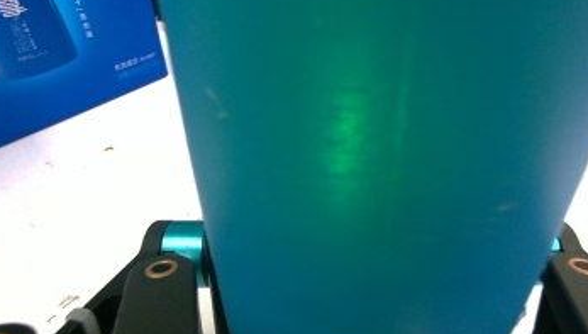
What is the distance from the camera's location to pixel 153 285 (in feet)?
0.23

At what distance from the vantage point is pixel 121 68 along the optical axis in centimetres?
37.7

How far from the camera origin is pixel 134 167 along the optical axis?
0.28m

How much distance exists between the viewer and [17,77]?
0.31 meters

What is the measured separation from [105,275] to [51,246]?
46 mm

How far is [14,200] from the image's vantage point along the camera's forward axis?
0.25m

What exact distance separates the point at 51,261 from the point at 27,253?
18mm

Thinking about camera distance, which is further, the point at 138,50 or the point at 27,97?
the point at 138,50

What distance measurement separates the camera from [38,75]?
319mm

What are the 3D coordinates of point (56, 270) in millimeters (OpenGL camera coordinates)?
(-128, -56, -201)

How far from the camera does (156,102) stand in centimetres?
36.8

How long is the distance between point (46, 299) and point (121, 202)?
0.241 ft

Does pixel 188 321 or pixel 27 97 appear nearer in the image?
pixel 188 321

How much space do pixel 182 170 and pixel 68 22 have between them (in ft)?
0.57

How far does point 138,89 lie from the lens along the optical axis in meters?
0.40

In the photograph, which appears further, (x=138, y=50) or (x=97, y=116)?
(x=138, y=50)

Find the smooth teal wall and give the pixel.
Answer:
[392,170]

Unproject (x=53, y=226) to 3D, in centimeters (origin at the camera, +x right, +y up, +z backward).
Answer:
(-14.7, -3.6, -22.9)
